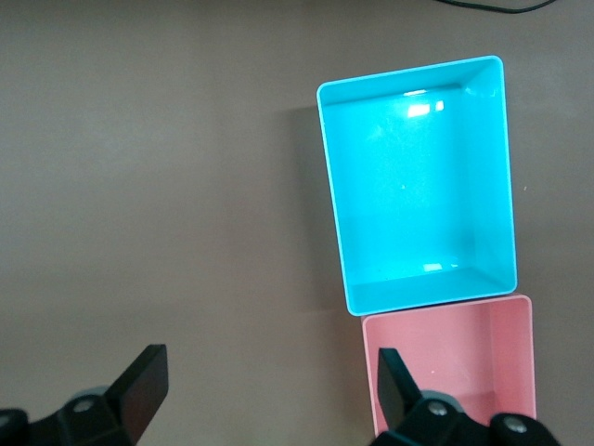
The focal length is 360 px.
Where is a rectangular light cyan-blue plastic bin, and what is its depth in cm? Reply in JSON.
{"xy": [415, 138], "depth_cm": 56.5}
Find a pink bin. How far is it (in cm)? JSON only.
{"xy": [467, 350], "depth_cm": 60.7}
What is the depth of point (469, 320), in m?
0.599
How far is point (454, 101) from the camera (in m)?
0.556
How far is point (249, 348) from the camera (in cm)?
61.8
